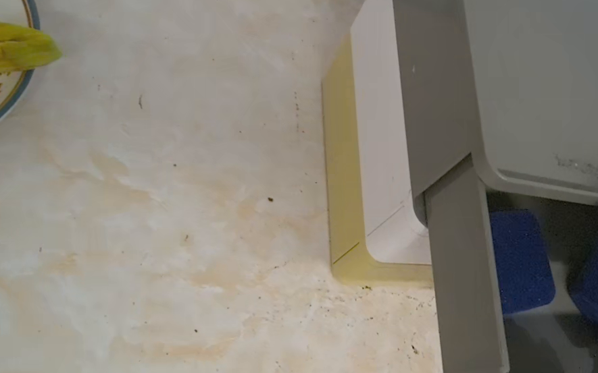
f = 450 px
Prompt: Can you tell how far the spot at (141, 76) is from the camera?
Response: Approx. 40.5cm.

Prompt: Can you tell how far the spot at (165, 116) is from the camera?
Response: Approx. 39.9cm.

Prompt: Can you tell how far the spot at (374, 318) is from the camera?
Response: Approx. 38.7cm.

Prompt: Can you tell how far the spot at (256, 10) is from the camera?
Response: Approx. 46.3cm.

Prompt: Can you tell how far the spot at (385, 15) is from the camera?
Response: Approx. 32.8cm.

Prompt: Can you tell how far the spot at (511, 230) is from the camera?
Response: Approx. 24.6cm.

